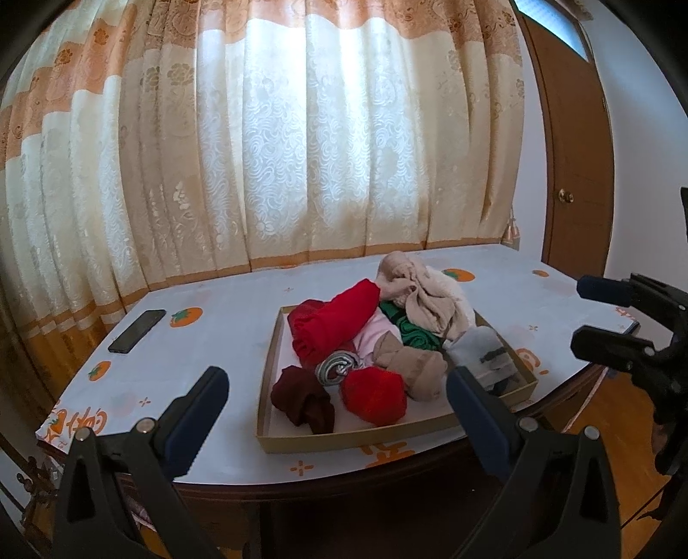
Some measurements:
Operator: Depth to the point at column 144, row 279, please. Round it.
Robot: 25 inches.
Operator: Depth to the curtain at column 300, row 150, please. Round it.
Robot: 22 inches.
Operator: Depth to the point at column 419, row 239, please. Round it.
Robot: 29 inches.
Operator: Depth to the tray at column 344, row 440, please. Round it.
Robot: 8 inches.
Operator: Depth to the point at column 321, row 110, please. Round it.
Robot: 20 inches.
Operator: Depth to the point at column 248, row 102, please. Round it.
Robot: 18 inches.
